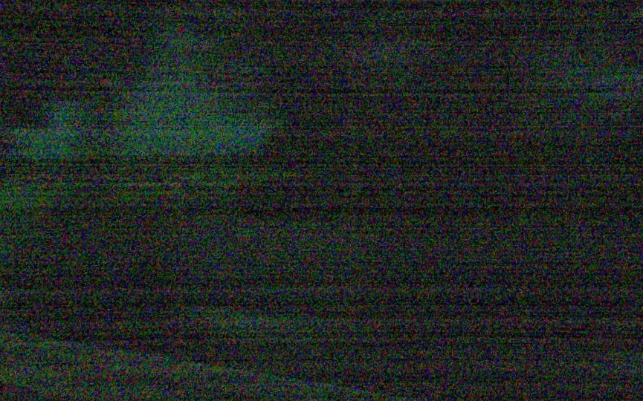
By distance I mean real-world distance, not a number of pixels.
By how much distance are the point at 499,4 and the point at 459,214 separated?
1.43 meters

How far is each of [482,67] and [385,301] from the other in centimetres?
174

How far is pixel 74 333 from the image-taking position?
814 centimetres

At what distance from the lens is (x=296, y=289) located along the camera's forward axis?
15808mm

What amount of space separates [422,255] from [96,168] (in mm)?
4907

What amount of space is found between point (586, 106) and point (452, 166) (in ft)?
3.52

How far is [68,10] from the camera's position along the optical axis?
8.46 metres

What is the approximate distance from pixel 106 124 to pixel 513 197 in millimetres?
5340

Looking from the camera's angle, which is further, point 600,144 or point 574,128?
point 600,144

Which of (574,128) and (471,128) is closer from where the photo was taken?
(574,128)

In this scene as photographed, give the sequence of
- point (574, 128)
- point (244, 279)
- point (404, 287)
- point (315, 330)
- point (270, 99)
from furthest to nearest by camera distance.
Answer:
point (244, 279) → point (315, 330) → point (270, 99) → point (404, 287) → point (574, 128)

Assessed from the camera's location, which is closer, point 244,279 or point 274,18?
point 274,18

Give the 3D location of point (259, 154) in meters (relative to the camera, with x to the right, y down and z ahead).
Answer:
(-4.26, -3.13, 52.88)

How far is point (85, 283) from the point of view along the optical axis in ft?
26.6

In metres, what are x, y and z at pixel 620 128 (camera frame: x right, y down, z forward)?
(2.16, -0.50, 5.06)

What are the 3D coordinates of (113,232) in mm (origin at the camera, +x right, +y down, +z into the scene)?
(-2244, 337, 8292)

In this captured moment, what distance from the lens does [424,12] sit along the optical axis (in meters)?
5.57

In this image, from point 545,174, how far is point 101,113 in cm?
557

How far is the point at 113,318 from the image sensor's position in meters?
8.19

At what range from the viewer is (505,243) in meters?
4.65

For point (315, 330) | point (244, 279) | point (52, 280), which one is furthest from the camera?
point (244, 279)

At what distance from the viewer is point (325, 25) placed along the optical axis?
23.4 feet

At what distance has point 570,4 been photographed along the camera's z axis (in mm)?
4596
